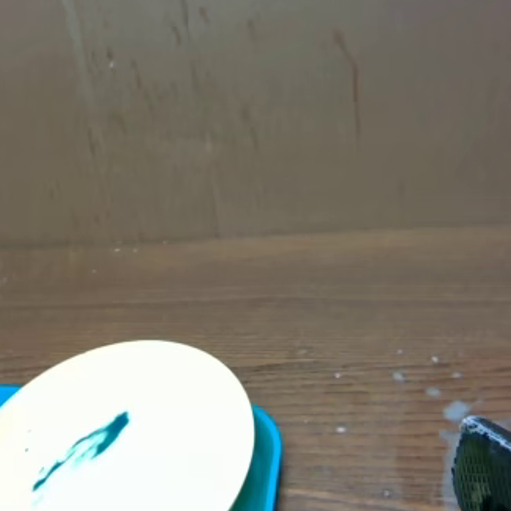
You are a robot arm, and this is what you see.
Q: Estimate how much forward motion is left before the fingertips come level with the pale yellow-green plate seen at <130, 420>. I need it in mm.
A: 194
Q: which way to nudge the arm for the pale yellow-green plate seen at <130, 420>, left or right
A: left
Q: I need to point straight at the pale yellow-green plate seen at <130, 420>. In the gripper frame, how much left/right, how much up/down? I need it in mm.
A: 54 to the left; 172 down
